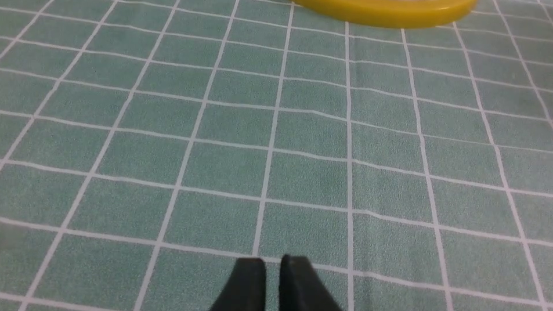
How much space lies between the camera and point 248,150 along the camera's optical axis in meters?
0.31

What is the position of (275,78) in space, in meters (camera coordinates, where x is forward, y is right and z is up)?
(0.372, 0.000, 0.055)

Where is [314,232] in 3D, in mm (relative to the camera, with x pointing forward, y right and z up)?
(274, 20, -40)

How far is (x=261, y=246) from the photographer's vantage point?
0.862ft

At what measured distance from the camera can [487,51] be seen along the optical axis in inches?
17.38

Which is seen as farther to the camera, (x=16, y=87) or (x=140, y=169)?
(x=16, y=87)

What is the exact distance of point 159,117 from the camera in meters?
0.33

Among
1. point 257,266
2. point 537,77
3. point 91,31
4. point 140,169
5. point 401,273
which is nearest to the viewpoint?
point 257,266

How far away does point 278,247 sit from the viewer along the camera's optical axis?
0.26 m

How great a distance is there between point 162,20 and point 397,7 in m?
0.20

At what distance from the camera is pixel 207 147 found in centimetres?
31.0

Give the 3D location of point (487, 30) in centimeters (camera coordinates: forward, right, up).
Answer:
(47.0, 18.4, 11.0)

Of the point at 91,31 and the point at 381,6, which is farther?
the point at 381,6

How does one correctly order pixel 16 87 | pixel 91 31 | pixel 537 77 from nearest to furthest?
pixel 16 87
pixel 91 31
pixel 537 77

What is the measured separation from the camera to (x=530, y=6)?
1.704 ft

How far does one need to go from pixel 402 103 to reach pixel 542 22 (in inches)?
8.49

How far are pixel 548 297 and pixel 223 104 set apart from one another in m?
0.21

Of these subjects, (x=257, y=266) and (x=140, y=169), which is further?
(x=140, y=169)

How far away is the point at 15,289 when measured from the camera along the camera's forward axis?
0.23 m

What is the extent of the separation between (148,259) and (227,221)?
0.04 metres

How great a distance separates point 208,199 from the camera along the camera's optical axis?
28.0cm

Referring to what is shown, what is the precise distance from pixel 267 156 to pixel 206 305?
105 millimetres

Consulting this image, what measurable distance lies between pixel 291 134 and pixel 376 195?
0.216ft
